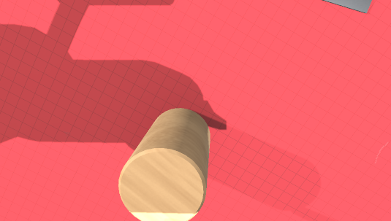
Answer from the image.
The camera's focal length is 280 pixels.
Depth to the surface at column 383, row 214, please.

About 20.6 centimeters from the camera.

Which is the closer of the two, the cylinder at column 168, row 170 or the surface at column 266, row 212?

The cylinder at column 168, row 170 is in front.

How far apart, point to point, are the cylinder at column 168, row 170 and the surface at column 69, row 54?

About 11.4 centimeters, straight-line.

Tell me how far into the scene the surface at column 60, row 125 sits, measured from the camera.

It's roughly 20.5 centimeters from the lens.

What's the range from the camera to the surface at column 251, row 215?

Looks like 21.4 centimeters.

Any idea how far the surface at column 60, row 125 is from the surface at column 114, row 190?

Somewhere around 6.2 centimeters.

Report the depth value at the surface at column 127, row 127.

Close to 20.2 centimeters.

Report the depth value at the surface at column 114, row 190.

Somewhere near 21.7 centimeters.

